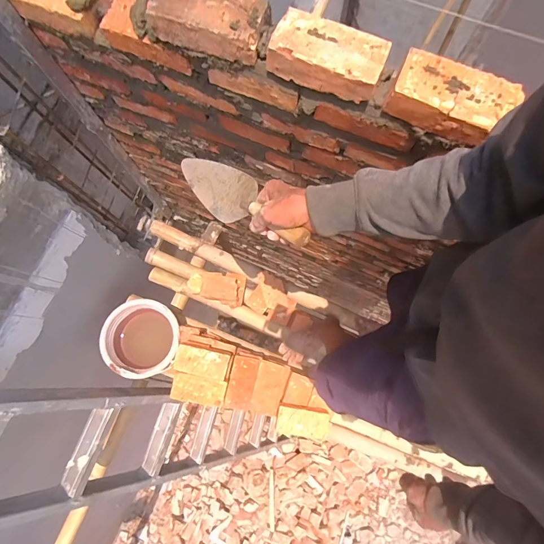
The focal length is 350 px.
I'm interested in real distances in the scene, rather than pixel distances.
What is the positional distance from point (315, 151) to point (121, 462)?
1288mm

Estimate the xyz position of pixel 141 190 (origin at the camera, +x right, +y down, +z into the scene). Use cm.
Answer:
(-43.8, -27.5, 117.0)

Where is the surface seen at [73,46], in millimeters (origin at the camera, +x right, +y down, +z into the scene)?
(-352, -399, 614)

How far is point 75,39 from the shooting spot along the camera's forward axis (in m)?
0.592

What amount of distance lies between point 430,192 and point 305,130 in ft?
0.851

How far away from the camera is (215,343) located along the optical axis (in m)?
1.121

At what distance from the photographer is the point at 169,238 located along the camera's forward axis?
1.325 m

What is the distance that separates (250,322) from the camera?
1.308 meters

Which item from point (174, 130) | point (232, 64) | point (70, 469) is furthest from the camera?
point (70, 469)

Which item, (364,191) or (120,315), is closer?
(364,191)

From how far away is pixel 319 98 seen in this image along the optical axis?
0.499m

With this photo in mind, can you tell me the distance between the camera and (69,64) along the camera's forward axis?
67.8 cm

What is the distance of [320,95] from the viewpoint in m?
0.493

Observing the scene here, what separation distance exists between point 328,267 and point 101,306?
927 millimetres

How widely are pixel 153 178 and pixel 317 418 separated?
0.911m

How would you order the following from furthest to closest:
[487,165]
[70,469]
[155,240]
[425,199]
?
[155,240]
[70,469]
[425,199]
[487,165]

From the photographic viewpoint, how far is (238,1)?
1.549 ft

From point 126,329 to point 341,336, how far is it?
0.742m

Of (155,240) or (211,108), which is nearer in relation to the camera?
(211,108)

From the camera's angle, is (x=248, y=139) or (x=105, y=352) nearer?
(x=248, y=139)

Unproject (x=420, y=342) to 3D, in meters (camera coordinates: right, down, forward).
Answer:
(0.209, 0.099, 0.488)

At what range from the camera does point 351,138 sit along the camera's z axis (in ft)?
1.817

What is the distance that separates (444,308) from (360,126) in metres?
0.287
